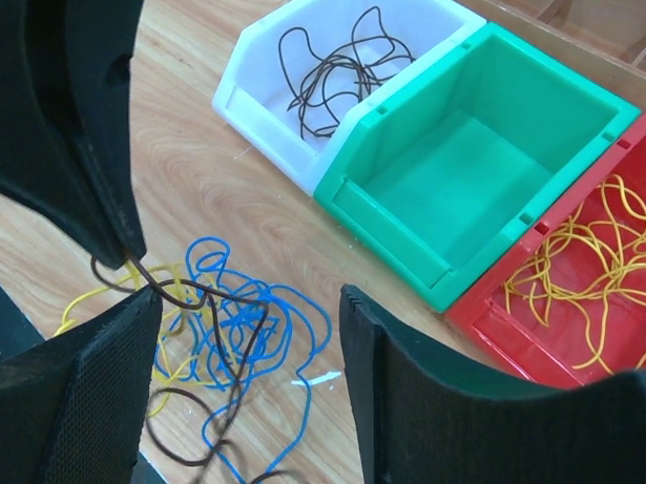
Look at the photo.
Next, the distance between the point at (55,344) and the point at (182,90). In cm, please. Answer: 36.7
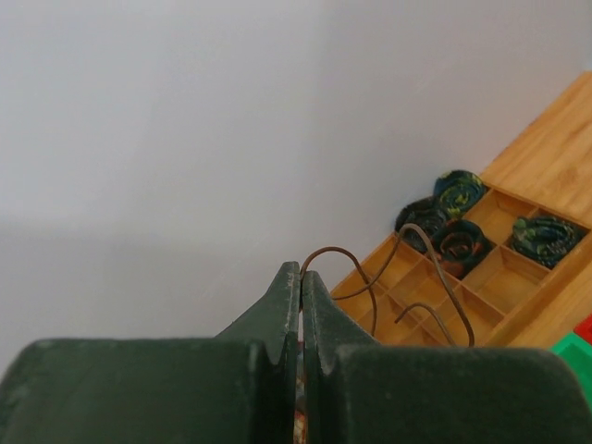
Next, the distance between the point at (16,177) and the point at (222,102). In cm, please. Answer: 25.0
